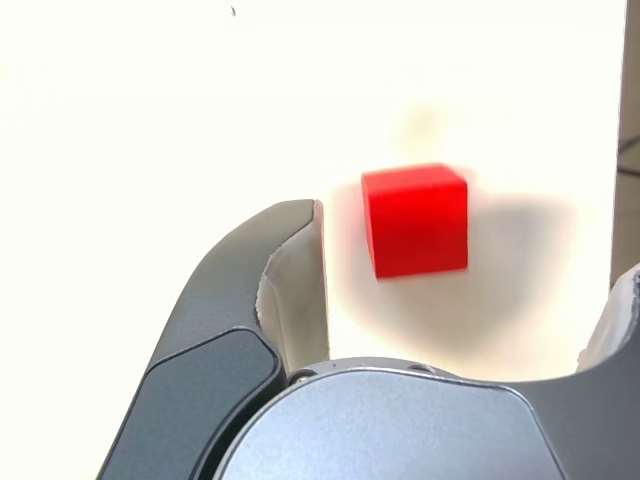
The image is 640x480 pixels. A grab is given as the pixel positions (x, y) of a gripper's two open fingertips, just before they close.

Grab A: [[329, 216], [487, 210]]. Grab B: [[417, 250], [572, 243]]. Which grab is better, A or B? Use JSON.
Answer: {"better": "A", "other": "finger_hits_object"}

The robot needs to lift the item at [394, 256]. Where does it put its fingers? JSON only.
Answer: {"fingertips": [[343, 220], [473, 206]]}

